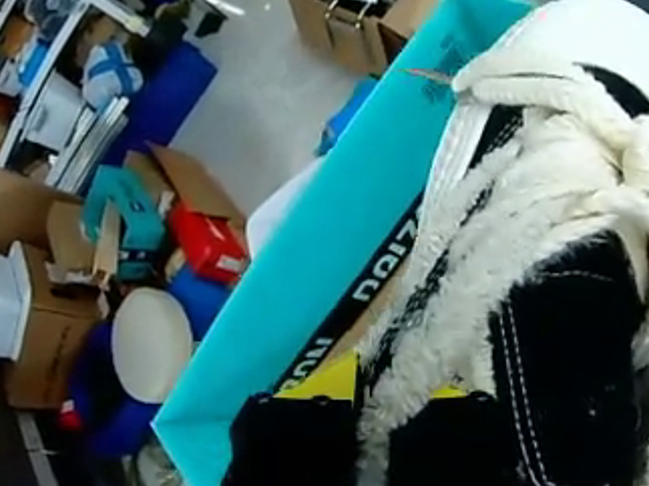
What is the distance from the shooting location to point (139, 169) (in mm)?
1483

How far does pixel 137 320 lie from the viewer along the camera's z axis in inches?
43.38

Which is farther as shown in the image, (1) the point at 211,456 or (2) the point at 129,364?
(2) the point at 129,364

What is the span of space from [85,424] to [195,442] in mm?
1376

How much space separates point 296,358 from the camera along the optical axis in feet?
0.998

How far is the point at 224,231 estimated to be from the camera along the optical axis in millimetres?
1366

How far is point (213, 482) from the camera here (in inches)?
9.23

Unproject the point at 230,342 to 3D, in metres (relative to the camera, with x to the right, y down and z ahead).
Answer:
(-0.059, 0.062, 0.253)

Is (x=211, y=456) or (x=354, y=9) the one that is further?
(x=354, y=9)

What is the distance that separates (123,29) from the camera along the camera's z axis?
1.861m

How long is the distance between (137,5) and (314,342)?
2.695 metres

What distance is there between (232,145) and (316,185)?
1.555 m

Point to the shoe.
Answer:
(569, 274)

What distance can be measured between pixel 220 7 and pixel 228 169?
1113mm

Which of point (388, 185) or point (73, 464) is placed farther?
point (73, 464)

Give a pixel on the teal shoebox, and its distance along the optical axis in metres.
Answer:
[310, 274], 0.262 metres

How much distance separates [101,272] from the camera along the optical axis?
120.4 cm

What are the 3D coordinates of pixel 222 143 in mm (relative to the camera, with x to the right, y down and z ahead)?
(-441, -413, 1734)

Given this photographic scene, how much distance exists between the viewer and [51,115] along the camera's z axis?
64.46 inches
